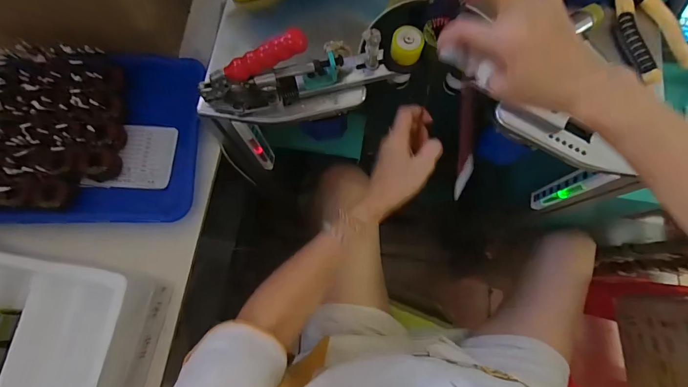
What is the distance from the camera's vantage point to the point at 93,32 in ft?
1.584

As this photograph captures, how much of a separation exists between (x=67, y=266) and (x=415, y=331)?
0.530 metres

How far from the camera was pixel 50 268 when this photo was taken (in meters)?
0.390

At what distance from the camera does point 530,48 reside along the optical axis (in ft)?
0.943

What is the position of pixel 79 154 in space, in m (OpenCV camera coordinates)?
(-0.360, -0.053, 0.477)

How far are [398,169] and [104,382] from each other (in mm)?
385

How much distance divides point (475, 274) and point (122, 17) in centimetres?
105.4

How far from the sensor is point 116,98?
20.32 inches

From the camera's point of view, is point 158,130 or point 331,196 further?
point 331,196

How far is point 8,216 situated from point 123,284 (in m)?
0.281

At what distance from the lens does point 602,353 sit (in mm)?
1066

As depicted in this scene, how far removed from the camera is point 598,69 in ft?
0.935

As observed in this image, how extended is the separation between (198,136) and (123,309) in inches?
9.30

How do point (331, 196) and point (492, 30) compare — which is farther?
point (331, 196)

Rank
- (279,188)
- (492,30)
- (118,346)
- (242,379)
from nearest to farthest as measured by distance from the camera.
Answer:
1. (492,30)
2. (242,379)
3. (118,346)
4. (279,188)

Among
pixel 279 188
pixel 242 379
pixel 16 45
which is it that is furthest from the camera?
pixel 279 188

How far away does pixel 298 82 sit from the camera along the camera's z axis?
16.23 inches

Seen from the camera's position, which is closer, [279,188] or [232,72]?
[232,72]

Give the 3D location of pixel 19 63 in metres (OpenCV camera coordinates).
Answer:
(-0.461, -0.185, 0.498)

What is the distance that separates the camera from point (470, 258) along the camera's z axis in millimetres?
1089

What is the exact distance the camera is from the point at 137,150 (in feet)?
1.710

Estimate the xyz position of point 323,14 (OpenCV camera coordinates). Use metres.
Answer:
(-0.030, -0.267, 0.525)

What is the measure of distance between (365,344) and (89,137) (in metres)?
0.487
